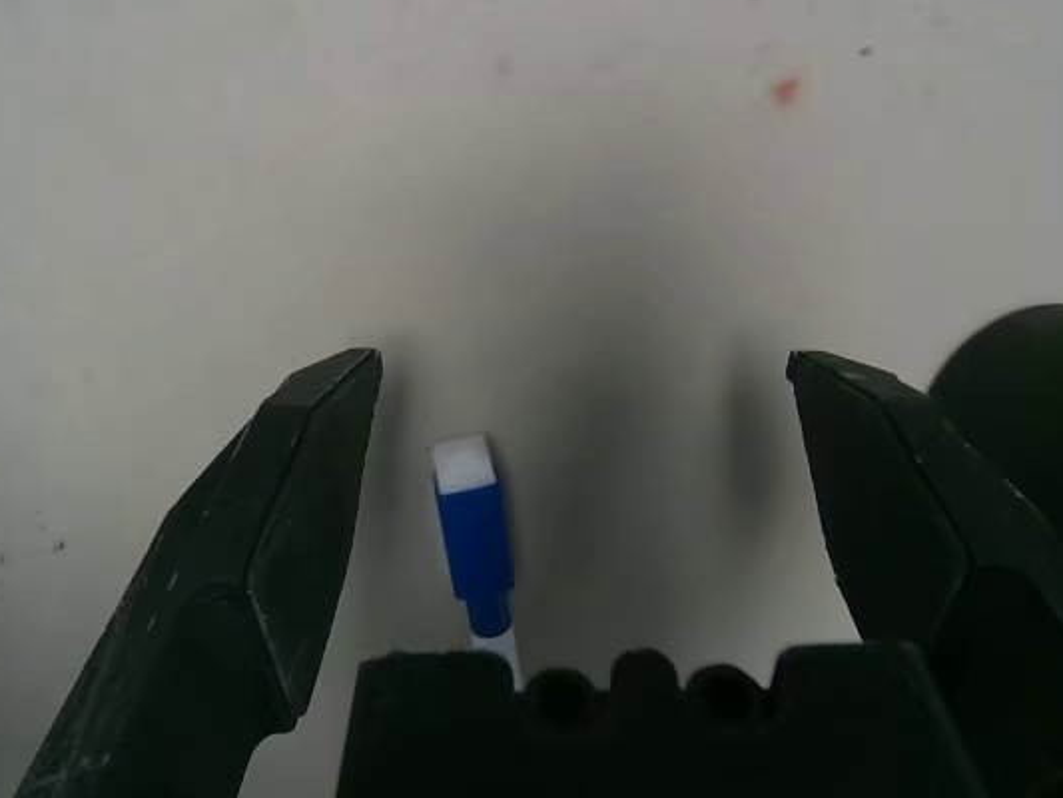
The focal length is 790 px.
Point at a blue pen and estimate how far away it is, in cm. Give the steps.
Location: (469, 539)
Edge pixels: (449, 569), (510, 558)
Size in the image = √((510 - 449)² + (569 - 558)²) = 62 px
True size ≈ 1.3 cm
Distance = focal length × true size / size in the image = 790 × 1.3 / 62 = 16.6 cm
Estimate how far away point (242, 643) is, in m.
0.078
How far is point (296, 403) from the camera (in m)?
0.101
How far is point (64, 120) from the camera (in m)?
0.139
